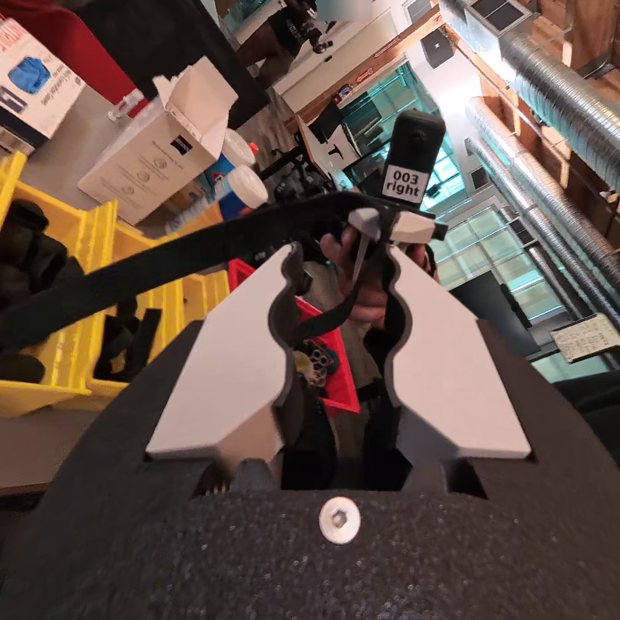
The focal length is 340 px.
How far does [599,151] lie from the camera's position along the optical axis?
224.0cm

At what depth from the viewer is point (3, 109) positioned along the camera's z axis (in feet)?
1.577

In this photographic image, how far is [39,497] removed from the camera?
1015 mm

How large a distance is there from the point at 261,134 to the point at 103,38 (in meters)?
3.661

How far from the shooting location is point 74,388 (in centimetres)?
36.4

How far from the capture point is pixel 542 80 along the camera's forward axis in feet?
8.377

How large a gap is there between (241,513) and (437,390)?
4.4 centimetres

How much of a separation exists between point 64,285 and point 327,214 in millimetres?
156

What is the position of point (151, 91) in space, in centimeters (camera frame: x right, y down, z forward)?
(-46.1, -65.8, 101.8)

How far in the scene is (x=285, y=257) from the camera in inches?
4.86

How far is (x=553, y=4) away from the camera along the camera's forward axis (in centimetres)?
309.3

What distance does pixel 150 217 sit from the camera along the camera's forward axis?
0.711 metres

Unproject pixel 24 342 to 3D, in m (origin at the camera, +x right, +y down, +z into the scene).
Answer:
(-0.278, 0.029, 0.373)

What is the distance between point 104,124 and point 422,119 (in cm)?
71.9

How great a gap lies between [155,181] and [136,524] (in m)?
0.639

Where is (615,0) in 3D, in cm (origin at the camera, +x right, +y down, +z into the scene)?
(254.3, -257.1, 233.9)

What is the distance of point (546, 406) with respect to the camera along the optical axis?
0.068m
